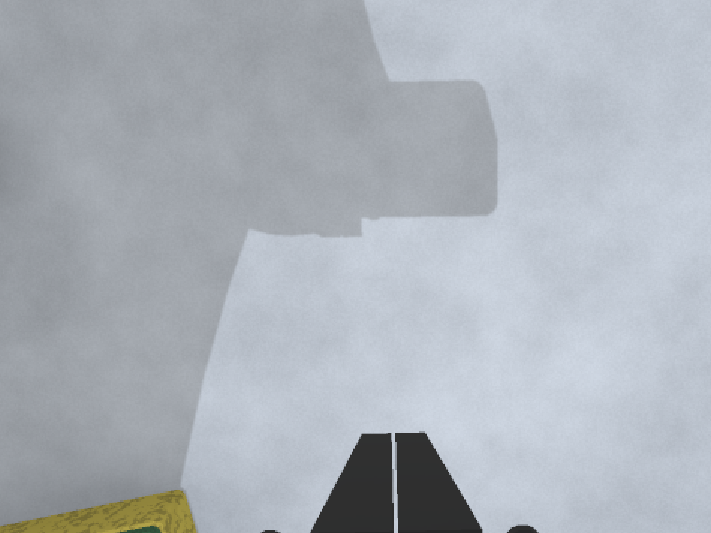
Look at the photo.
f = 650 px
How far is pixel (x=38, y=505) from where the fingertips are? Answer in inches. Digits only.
8.1

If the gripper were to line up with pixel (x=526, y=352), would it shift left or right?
right

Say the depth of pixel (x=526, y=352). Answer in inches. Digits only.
9.8

